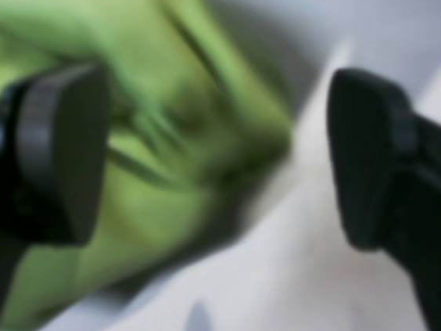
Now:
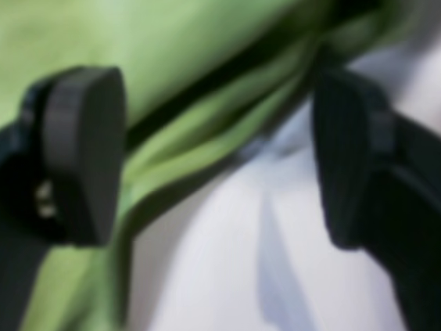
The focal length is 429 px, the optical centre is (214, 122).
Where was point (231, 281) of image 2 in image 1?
[184, 298]
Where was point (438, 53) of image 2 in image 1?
[318, 98]
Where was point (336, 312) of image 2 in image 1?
[275, 306]
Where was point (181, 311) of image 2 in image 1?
out of view
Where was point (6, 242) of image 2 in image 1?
on the gripper
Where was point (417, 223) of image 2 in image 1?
on the gripper
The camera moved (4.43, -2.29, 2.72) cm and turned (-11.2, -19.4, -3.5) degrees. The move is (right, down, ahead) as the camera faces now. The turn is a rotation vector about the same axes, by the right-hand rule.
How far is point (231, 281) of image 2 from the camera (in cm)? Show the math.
Match in image 1: (184, 298)
Lens distortion: small
Without the rotation = (184, 298) rotated by (11.2, 19.4, 3.5) degrees = (322, 212)
Shift in x = 322 - 231 = 91 px
Pixels from centre = 322 - 214 = 108 px
Depth = (focal length · move right - pixels from centre · move ahead) / shift = (429 · 4.43 - 108 · 2.72) / 91 = (1900.47 - 293.76) / 91 = 1606.71 / 91 = 17.7 cm
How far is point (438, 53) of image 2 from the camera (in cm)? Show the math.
Match in image 1: (318, 98)
Lens distortion: small
Without the rotation = (318, 98) rotated by (11.2, 19.4, 3.5) degrees = (505, 13)
Shift in x = 505 - 438 = 67 px
Pixels from centre = 505 - 214 = 291 px
Depth = (focal length · move right - pixels from centre · move ahead) / shift = (429 · 4.43 - 291 · 2.72) / 67 = (1900.47 - 791.52) / 67 = 1108.95 / 67 = 16.6 cm
